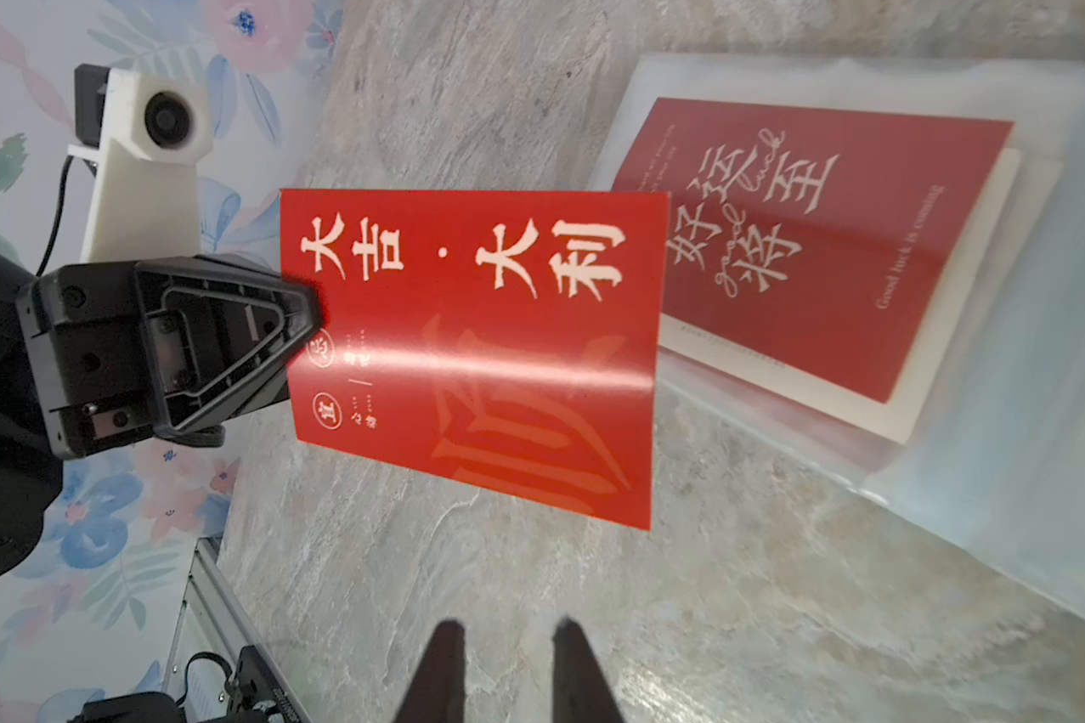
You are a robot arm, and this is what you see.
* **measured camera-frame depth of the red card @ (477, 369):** 18.2 cm.
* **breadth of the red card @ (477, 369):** 8.9 cm.
